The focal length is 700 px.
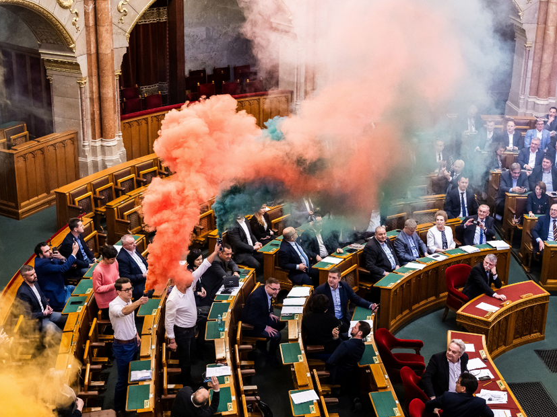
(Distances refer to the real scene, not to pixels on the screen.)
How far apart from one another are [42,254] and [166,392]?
2.63 meters

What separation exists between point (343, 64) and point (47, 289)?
554 centimetres

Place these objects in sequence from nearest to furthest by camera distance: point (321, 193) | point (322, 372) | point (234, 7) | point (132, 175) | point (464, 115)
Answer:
point (322, 372), point (321, 193), point (132, 175), point (464, 115), point (234, 7)

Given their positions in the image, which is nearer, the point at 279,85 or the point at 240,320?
the point at 240,320

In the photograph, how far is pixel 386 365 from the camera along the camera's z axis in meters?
8.37

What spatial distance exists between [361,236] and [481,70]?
351 inches

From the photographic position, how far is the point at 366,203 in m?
11.0

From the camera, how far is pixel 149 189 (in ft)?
26.0

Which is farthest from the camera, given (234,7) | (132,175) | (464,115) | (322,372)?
(234,7)

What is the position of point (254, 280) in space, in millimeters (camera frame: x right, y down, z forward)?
(-343, 1053, 10174)

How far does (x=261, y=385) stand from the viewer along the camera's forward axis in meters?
8.56

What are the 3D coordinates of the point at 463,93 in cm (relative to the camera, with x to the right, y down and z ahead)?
(404, -252, 1523)

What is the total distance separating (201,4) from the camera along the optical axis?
61.8 ft

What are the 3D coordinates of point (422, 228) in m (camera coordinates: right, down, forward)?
(2.38, 0.33, 11.52)

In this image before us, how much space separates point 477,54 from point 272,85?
17.1 ft

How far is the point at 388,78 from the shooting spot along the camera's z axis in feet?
34.3

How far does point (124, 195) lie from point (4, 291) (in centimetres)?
366

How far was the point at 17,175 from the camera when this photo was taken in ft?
40.9

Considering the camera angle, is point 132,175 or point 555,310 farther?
point 132,175

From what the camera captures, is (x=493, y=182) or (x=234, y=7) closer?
(x=493, y=182)

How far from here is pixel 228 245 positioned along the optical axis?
9.61 m

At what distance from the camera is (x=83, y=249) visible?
981 centimetres

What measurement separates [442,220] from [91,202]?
19.3 ft
